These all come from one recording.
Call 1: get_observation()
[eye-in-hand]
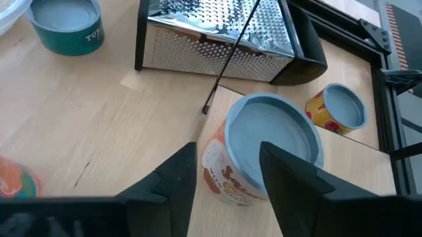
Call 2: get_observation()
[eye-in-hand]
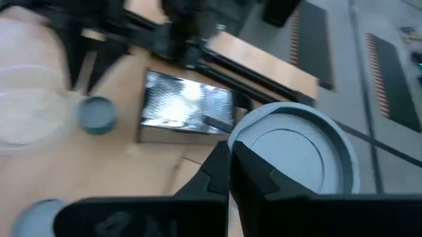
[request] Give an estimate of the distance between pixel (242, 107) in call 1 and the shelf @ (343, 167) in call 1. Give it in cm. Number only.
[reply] 13.9
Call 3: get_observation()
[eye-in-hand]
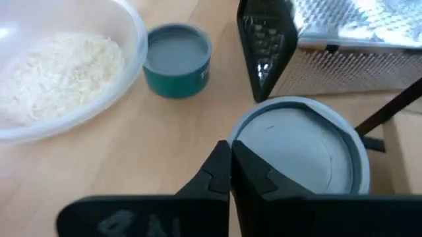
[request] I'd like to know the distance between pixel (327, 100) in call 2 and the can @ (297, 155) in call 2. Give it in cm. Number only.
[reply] 204.3
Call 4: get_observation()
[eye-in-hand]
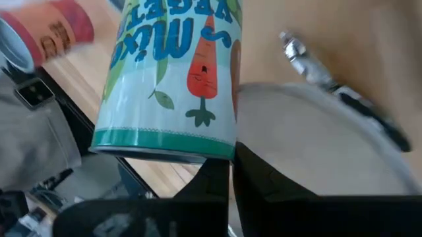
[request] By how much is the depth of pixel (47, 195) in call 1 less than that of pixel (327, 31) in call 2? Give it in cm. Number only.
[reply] 234.4
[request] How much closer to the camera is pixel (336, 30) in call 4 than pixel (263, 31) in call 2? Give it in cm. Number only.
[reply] 197.8
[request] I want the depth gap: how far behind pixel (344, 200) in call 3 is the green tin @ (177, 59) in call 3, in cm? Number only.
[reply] 14.9
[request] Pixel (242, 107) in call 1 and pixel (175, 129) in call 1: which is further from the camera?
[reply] pixel (175, 129) in call 1
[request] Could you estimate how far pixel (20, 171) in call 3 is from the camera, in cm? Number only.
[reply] 15.8
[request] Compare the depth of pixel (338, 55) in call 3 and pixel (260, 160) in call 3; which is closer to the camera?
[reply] pixel (260, 160) in call 3
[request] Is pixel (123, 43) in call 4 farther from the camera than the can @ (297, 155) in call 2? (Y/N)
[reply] N
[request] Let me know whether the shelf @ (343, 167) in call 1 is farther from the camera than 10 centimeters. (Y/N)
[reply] Y
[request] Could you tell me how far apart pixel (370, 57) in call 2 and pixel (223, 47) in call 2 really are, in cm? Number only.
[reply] 271.9
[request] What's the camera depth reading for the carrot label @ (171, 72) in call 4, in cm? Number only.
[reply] 8.0
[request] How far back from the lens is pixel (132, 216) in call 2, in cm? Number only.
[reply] 3.3
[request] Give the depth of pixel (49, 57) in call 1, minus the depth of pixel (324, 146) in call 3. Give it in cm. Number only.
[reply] 10.9
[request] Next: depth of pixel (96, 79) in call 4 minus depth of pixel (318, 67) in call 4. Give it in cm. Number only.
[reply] 16.8
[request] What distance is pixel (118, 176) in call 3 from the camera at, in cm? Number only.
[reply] 15.9
